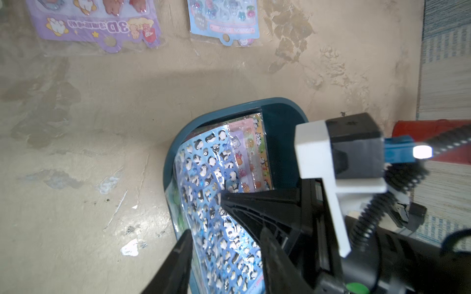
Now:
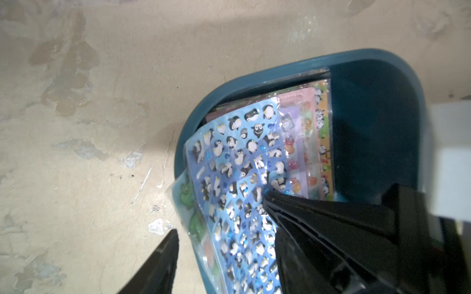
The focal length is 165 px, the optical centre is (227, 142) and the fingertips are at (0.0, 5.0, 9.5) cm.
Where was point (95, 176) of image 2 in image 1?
[66, 205]
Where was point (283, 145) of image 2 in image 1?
[234, 158]
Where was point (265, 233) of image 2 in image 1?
[226, 230]
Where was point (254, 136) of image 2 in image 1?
[213, 153]
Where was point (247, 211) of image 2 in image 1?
[211, 213]
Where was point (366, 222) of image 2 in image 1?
[285, 198]
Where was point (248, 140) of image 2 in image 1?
[209, 157]
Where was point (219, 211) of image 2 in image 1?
[194, 213]
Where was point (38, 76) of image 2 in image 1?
[11, 111]
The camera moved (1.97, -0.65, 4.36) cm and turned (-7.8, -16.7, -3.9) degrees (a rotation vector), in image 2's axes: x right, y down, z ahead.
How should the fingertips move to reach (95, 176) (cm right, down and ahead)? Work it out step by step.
In image 1: (66, 205)
Lens distortion: small
With the camera's turn undone = (66, 205) rotated by (7.8, 16.7, 3.9) degrees = (142, 164)
Disparity in x = 142 - 95 = 47 px
Pixels from centre = 142 - 227 = -85 px
Depth = (focal length * move right - pixels from centre * move ahead) / disparity = (165 * 1.97 - (-85) * 4.36) / 47 = (325.05 - (-370.6)) / 47 = 695.65 / 47 = 14.8 cm
Right of the camera ≈ -11.9 cm
Down from the camera ≈ 2.9 cm
Offset = (right, down, depth) - fingertips = (-11.9, 2.9, 14.8) - (0.0, 5.0, 9.5) = (-11.9, -2.1, 5.3) cm
If I closed now, would that point be between the fingertips? no
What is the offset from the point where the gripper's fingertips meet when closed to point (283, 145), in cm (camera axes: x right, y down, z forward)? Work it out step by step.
In image 1: (234, 158)
Lens distortion: small
With the camera's turn undone = (234, 158) rotated by (7.8, 16.7, 3.9) degrees = (284, 138)
Disparity in y = 138 - 145 = -7 px, too small to triangulate
Depth ≈ 13.3 cm
Right of the camera = (x - centre x) * depth / focal length = (283 - 227) * 13.3 / 165 = 4.5 cm
Down from the camera = (y - centre y) * depth / focal length = (145 - 142) * 13.3 / 165 = 0.2 cm
Offset = (right, down, depth) - fingertips = (4.5, 0.2, 13.3) - (0.0, 5.0, 9.5) = (4.5, -4.8, 3.8) cm
If I closed now, would that point be between the fingertips? no
